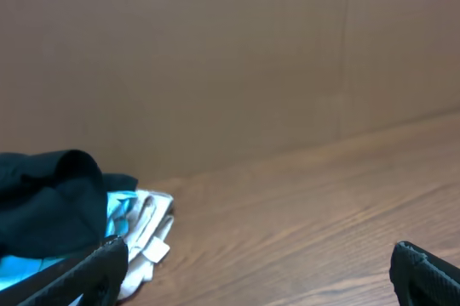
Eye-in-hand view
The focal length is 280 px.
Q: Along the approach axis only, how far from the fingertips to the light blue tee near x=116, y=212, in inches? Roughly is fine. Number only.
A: 9
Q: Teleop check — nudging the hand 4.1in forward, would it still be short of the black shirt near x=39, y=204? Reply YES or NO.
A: YES.
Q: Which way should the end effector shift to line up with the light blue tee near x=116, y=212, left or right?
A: left
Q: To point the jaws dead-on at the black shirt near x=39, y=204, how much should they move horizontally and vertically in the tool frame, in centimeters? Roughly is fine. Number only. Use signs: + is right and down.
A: -25, 12
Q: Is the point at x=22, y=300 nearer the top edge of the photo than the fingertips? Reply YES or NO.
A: NO.
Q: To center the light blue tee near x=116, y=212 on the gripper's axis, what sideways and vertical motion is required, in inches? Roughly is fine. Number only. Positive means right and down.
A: -8, 7
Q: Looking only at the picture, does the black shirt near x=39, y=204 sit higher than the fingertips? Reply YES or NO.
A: YES.
